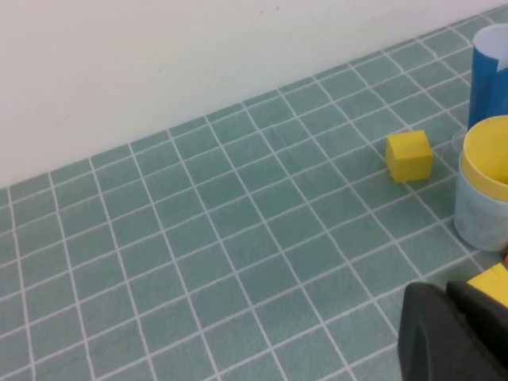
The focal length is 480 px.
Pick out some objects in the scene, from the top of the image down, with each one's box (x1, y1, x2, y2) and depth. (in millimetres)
1. blue cup: [468, 24, 508, 129]; 428 mm
2. yellow cup: [461, 116, 508, 202]; 409 mm
3. yellow cube: [386, 130, 433, 183]; 467 mm
4. white cup: [454, 157, 508, 252]; 398 mm

